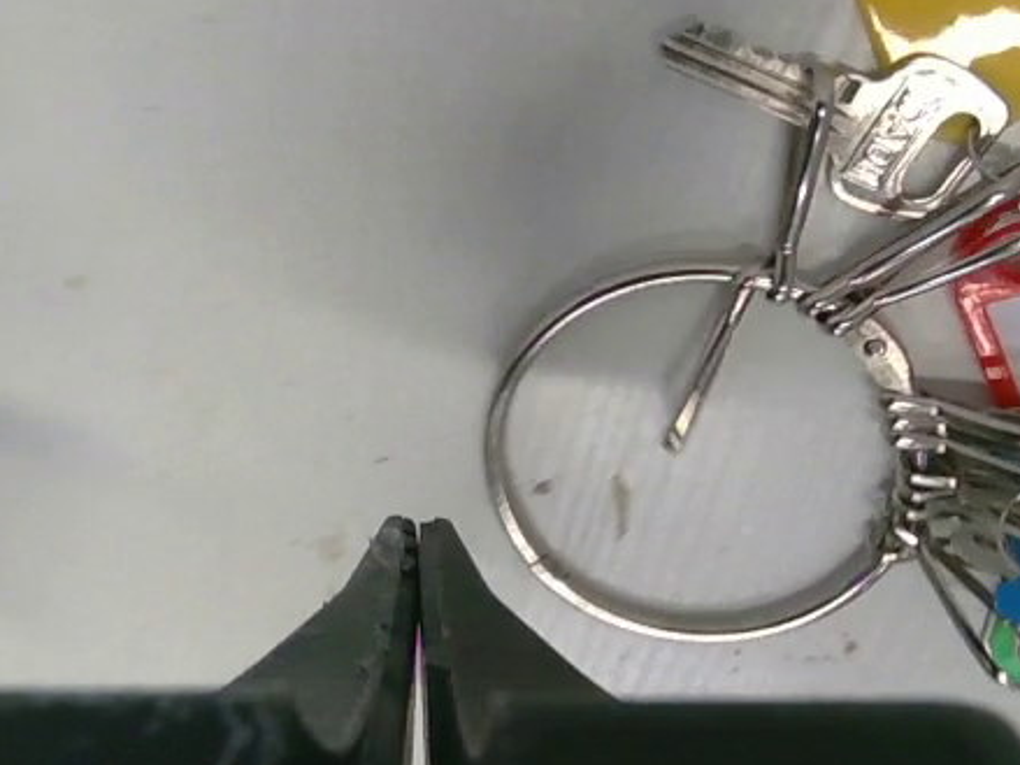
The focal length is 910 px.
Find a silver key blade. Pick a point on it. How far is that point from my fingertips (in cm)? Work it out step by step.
Where the fingertips would meet: pixel (420, 537), depth ~ 14.9 cm
Silver key blade: pixel (707, 52), depth ~ 14.7 cm
Ahead = object depth - fingertip depth = 14.7 - 14.9 = -0.2 cm
Right of the fingertips ~ 4.7 cm
Down from the fingertips ~ -7.9 cm
Distance = sqrt(ahead**2 + right**2 + down**2) = sqrt((-0.2)**2 + 4.7**2 + (-7.9)**2) = 9.2 cm
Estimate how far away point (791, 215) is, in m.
0.153
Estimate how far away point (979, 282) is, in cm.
14.9
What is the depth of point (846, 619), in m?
0.187
